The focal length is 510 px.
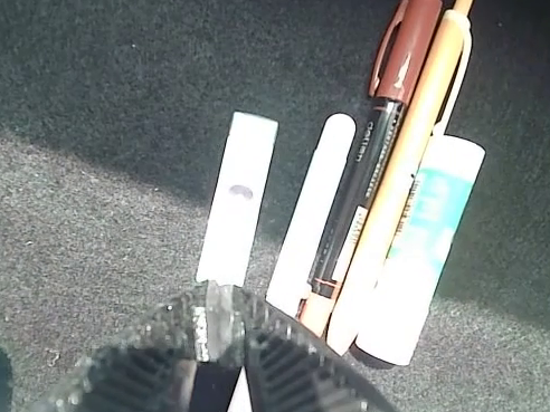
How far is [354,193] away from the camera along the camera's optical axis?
0.194m

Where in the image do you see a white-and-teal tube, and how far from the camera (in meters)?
(428, 258), 0.189 meters

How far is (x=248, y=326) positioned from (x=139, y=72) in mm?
119

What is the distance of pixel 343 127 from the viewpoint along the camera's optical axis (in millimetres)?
194

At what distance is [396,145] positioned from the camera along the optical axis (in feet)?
0.635

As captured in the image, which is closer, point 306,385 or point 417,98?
point 306,385

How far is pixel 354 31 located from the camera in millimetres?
200

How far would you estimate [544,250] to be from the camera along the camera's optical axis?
0.210 meters

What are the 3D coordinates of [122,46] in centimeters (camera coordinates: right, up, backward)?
(-5.8, 6.1, -19.2)

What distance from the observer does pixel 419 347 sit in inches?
8.05

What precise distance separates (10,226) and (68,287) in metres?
0.032

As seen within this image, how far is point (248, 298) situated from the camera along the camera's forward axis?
12.7 centimetres

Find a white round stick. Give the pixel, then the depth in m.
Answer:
[316, 194], 0.193 m

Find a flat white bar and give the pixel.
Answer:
(240,194)

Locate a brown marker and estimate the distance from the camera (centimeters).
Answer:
(386, 123), 19.2 centimeters

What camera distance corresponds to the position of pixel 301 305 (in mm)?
197

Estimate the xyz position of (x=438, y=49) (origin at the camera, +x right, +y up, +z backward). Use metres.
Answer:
(0.060, 0.057, -0.194)

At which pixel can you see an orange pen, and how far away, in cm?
(422, 145), 19.2 cm

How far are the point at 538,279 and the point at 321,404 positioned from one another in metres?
0.152

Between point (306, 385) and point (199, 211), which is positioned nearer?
point (306, 385)

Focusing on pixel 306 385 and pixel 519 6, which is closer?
pixel 306 385

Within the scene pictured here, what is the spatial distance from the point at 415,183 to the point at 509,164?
0.043 m
